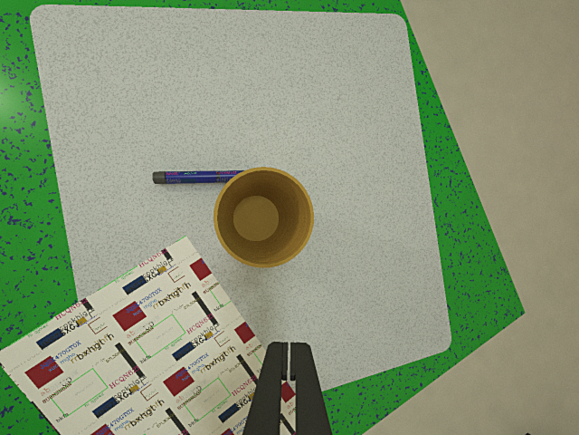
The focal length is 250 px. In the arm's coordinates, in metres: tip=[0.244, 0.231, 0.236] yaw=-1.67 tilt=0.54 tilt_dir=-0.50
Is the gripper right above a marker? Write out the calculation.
Marker: at (194, 177)
Going straight down, the gripper lands at: (254, 268)
Offset right in the picture: about -0.069 m
Offset up in the picture: about 0.102 m
Picture right, in the arm's axes = (cos(yaw), sin(yaw)) = (cos(-1.67), sin(-1.67)) = (-0.099, -0.995)
Picture up, in the arm's axes = (-sin(yaw), cos(yaw)) = (0.995, -0.099)
Move = offset right * picture right + offset up * picture up = -0.069 * (-0.099, -0.995) + 0.102 * (0.995, -0.099) = (0.108, 0.059) m
New position = tip + move = (0.244, 0.231) + (0.108, 0.059) = (0.352, 0.290) m
Distance to move = sqrt(0.108^2 + 0.059^2) = 0.123 m
Lined up (within 0.02 m)? 0.123 >= 0.02, so no
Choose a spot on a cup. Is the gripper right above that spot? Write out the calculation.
Cup: at (263, 217)
Going straight down, the gripper lands at: (254, 268)
Offset right in the picture: about 0.009 m
Offset up in the picture: about 0.061 m
Picture right, in the arm's axes = (cos(yaw), sin(yaw)) = (cos(-1.67), sin(-1.67)) = (-0.099, -0.995)
Picture up, in the arm's axes = (-sin(yaw), cos(yaw)) = (0.995, -0.099)
Move = offset right * picture right + offset up * picture up = 0.009 * (-0.099, -0.995) + 0.061 * (0.995, -0.099) = (0.060, -0.015) m
New position = tip + move = (0.244, 0.231) + (0.060, -0.015) = (0.304, 0.216) m
Distance to move = sqrt(0.060^2 + (-0.015)^2) = 0.062 m
Lined up (within 0.02 m)? 0.062 >= 0.02, so no
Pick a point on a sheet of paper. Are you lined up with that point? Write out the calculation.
Sheet of paper: at (147, 356)
Going straight down, the gripper lands at: (254, 268)
Offset right in the picture: about -0.114 m
Offset up in the picture: about -0.095 m
Picture right, in the arm's axes = (cos(yaw), sin(yaw)) = (cos(-1.67), sin(-1.67)) = (-0.099, -0.995)
Picture up, in the arm's axes = (-sin(yaw), cos(yaw)) = (0.995, -0.099)
Move = offset right * picture right + offset up * picture up = -0.114 * (-0.099, -0.995) + (-0.095) * (0.995, -0.099) = (-0.083, 0.123) m
New position = tip + move = (0.244, 0.231) + (-0.083, 0.123) = (0.161, 0.354) m
Distance to move = sqrt((-0.083)^2 + 0.123^2) = 0.148 m
Lined up (within 0.02 m)? 0.148 >= 0.02, so no
